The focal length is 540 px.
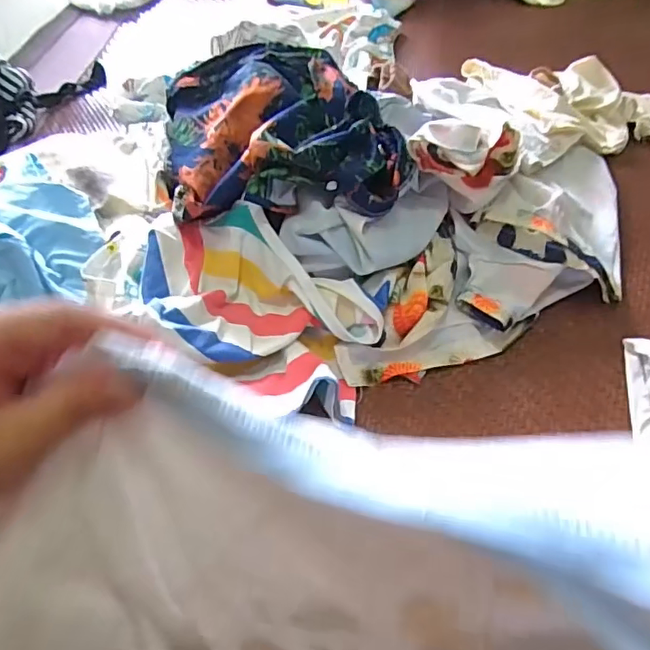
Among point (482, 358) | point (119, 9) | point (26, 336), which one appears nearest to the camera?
point (26, 336)

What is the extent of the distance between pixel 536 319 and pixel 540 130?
25.9 cm

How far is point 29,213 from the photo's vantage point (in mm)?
575

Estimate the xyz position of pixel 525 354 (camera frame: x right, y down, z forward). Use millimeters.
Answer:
(190, 28, 515)

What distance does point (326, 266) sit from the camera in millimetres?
506

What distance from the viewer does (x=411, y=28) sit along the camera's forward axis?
0.99m

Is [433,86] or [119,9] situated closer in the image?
[433,86]

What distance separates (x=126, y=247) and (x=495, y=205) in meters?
0.39

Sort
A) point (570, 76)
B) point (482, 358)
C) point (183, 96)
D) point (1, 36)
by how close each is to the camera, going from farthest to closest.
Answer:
point (1, 36)
point (570, 76)
point (183, 96)
point (482, 358)

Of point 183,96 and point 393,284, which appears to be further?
point 183,96

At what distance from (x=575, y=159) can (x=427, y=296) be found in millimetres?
303

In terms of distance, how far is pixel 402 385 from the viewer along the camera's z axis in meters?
0.50

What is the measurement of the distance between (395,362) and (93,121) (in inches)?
26.04

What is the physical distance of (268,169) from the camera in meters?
0.51

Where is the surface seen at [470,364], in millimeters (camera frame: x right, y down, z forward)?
(136, 37, 509)

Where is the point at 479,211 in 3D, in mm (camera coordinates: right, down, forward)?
(159, -117, 561)

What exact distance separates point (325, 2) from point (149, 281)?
0.78 meters

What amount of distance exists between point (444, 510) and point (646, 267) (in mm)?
540

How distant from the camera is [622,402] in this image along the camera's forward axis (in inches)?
18.87

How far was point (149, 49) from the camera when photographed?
1.03m

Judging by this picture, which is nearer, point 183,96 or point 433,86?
point 183,96

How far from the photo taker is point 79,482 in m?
0.22

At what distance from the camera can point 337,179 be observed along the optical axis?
19.99 inches
